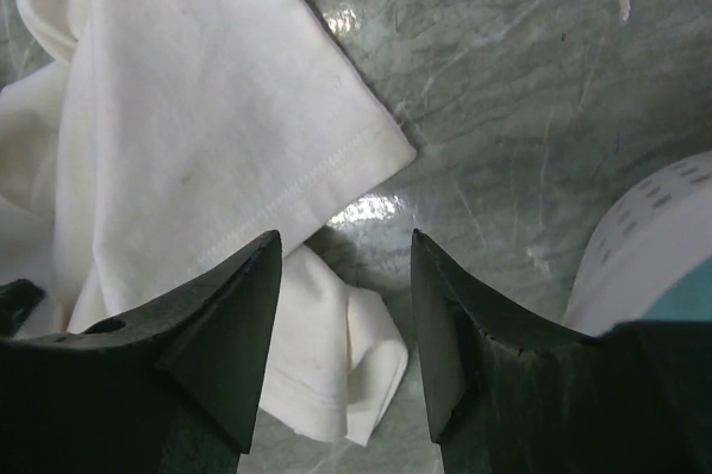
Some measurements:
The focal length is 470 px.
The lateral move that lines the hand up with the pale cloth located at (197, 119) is 5.9 cm left.
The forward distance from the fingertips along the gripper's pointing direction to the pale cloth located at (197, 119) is 5.4 cm.
